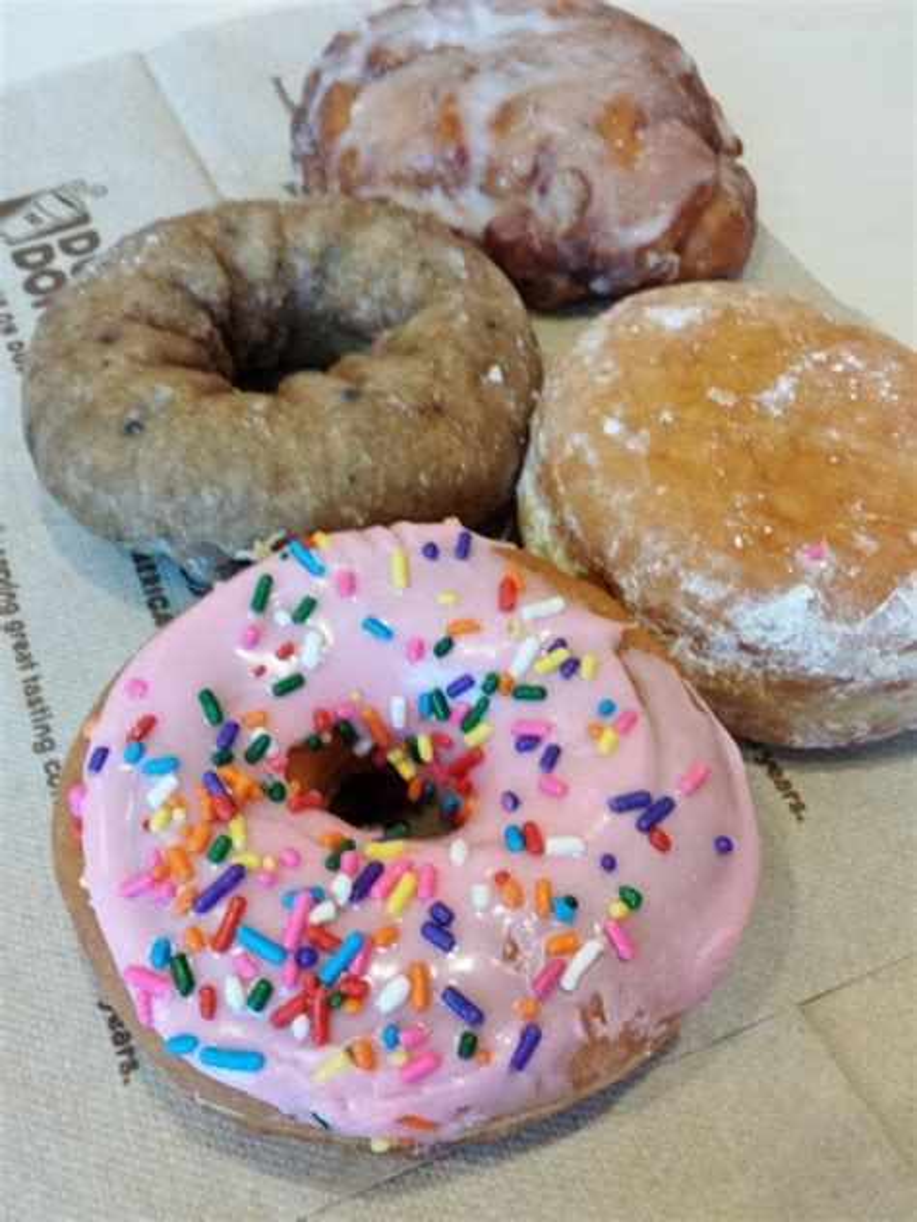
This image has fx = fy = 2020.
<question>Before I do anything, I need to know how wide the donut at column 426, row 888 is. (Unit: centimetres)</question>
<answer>9.2</answer>
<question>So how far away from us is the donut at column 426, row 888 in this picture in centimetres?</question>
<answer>26.5</answer>
